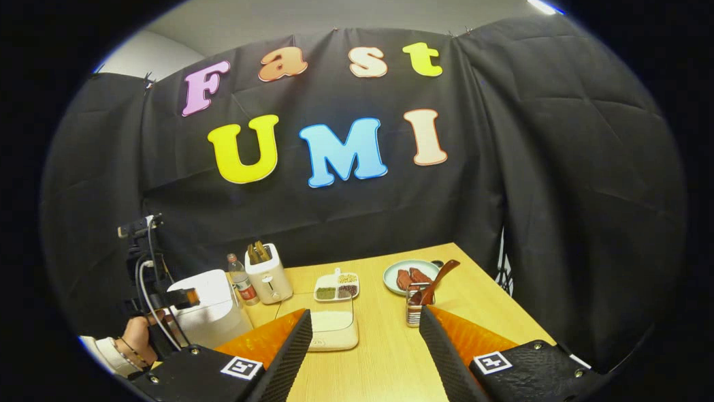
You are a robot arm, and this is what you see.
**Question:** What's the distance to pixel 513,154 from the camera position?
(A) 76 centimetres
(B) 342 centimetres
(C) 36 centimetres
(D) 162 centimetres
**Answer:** (A)

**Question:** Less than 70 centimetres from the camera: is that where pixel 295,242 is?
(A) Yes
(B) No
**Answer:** (B)

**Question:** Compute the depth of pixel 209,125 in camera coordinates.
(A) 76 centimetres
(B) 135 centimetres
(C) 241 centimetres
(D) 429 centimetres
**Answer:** (A)

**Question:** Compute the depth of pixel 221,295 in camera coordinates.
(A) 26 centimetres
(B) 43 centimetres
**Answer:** (B)

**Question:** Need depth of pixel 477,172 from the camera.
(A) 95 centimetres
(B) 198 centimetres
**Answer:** (A)

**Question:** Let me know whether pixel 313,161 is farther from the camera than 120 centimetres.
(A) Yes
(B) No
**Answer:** (B)

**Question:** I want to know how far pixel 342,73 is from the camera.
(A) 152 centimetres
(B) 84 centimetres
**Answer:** (B)

